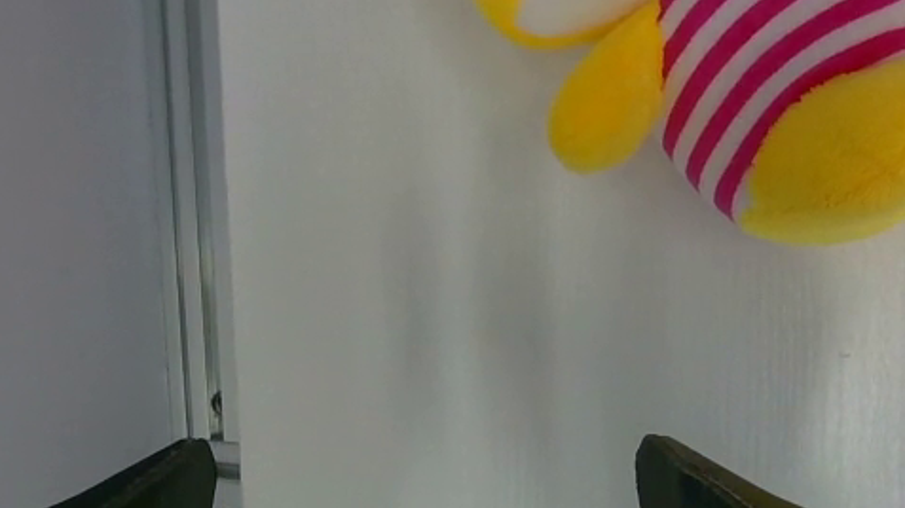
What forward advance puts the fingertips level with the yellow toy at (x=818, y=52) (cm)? Around 7.9 cm forward.
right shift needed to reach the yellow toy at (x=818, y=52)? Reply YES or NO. YES.
